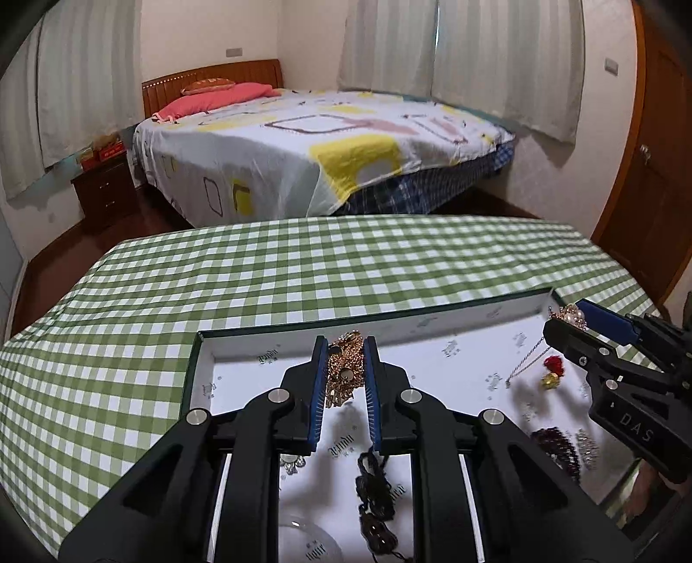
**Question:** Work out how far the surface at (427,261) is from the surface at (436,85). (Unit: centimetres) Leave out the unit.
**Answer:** 163.2

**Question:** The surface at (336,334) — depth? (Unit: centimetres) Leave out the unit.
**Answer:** 19.9

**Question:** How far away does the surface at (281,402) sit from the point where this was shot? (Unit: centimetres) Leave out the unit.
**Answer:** 7.0

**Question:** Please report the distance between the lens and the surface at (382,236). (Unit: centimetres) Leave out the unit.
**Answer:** 36.4

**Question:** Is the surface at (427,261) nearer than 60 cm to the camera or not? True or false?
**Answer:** true

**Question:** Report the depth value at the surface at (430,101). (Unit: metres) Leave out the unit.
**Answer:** 1.400

